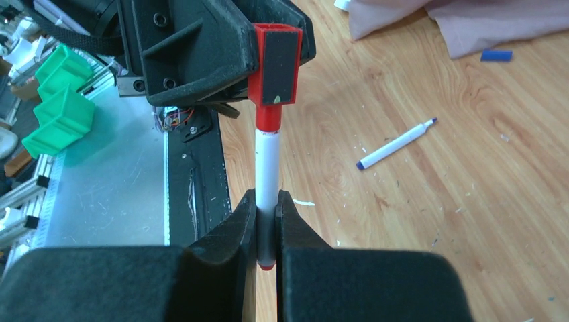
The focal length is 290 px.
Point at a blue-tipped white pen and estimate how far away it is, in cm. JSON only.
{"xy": [396, 144], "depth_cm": 35.7}
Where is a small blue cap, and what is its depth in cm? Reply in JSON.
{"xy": [498, 56], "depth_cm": 34.9}
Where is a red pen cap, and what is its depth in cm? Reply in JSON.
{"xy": [275, 67], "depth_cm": 8.8}
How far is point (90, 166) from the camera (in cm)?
66.4
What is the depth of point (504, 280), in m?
0.26
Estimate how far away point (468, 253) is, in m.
0.28
